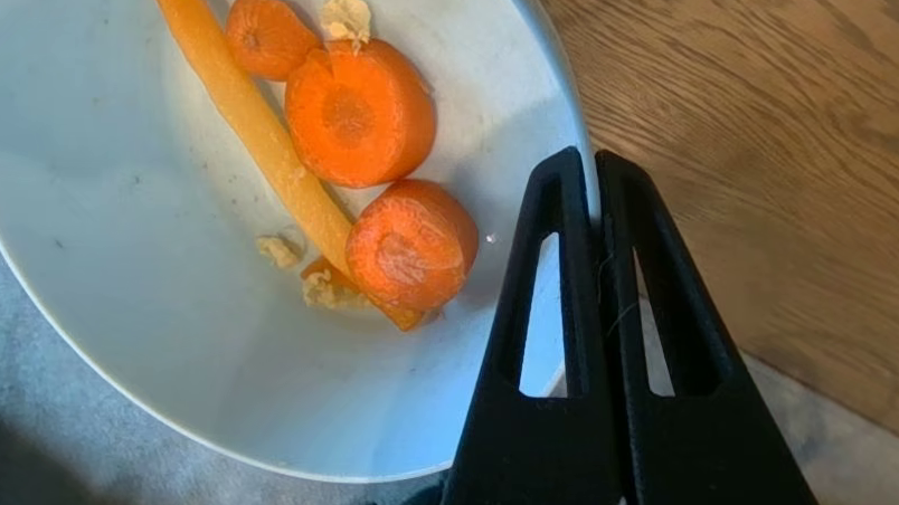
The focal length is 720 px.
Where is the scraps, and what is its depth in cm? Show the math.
Location: (350, 116)
Edge pixels: (336, 42), (383, 184)
Apparent size = sqrt((383 - 336)**2 + (184 - 42)**2) = 150 px
True size ~ 3.1 cm
Distance = focal length * true size / apparent size = 720 * 3.1 / 150 = 14.9 cm
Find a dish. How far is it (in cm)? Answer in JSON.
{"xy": [93, 184], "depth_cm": 15.4}
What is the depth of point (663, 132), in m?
0.593
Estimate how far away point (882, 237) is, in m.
0.607
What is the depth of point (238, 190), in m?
0.172
